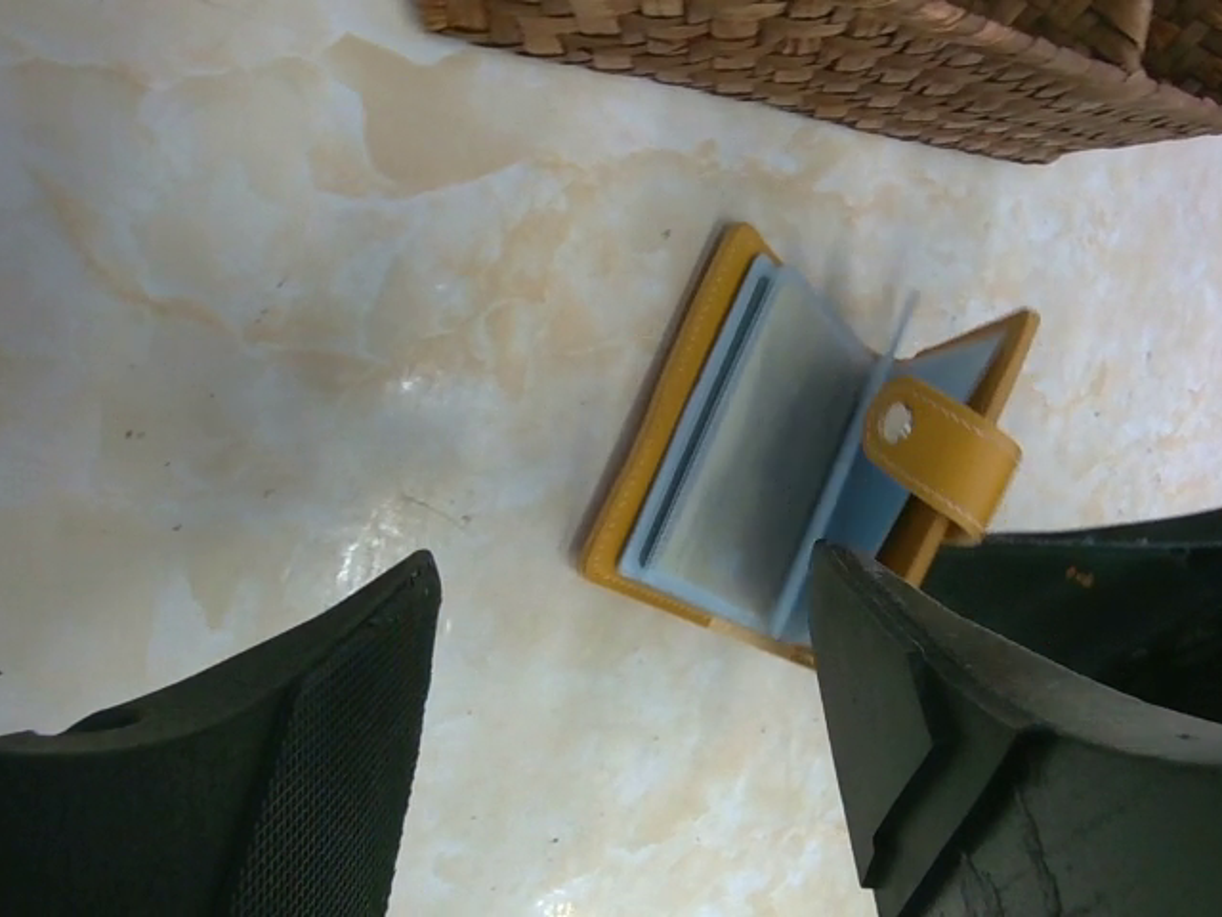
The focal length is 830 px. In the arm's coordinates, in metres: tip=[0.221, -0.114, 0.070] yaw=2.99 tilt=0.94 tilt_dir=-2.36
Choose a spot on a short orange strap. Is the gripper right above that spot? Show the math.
Short orange strap: pixel (934, 444)
Spot straight below the gripper: (479, 509)
Gap right in the image ≈ 0.072 m
Gap up in the image ≈ 0.017 m
Image right, in the arm's axes = (cos(yaw), sin(yaw)) = (cos(2.99), sin(2.99)) = (-0.989, 0.151)
Image up, in the arm's axes = (-sin(yaw), cos(yaw)) = (-0.151, -0.989)
Move = gap right × image right + gap up × image up = 0.072 × (-0.989, 0.151) + 0.017 × (-0.151, -0.989) = (-0.074, -0.006) m
New position = tip + move = (0.221, -0.114) + (-0.074, -0.006) = (0.147, -0.120) m
Distance to move = √((-0.074)² + (-0.006)²) = 0.074 m
Lined up (within 0.02 m)? 0.074 ≥ 0.02, so no
